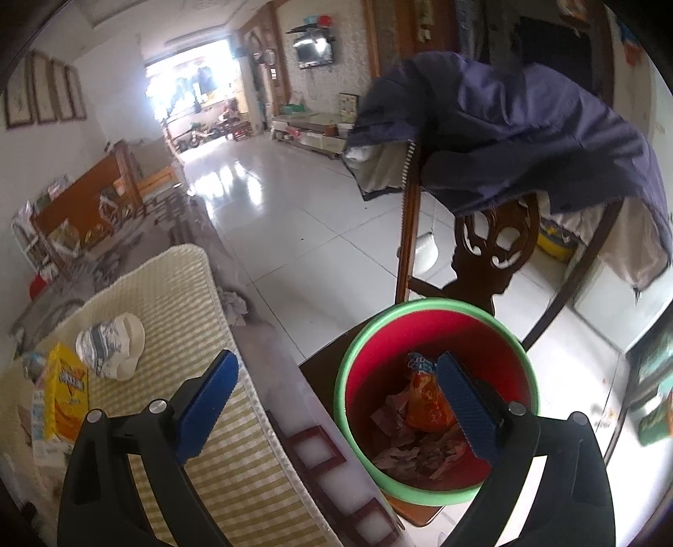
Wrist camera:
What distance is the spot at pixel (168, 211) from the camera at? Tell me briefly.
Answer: The distance between the lens and the spot at pixel (168, 211) is 46.7 centimeters.
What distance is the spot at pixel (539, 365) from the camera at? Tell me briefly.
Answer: The distance between the lens and the spot at pixel (539, 365) is 80.7 centimeters.
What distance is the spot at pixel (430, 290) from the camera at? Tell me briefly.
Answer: The distance between the lens and the spot at pixel (430, 290) is 56.3 centimeters.
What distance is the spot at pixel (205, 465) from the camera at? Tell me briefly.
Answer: The distance between the lens and the spot at pixel (205, 465) is 14.3 centimeters.
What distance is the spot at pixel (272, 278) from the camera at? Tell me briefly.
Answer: The distance between the lens and the spot at pixel (272, 278) is 137.1 centimeters.
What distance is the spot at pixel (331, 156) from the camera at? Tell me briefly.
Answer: The distance between the lens and the spot at pixel (331, 156) is 254.4 centimeters.
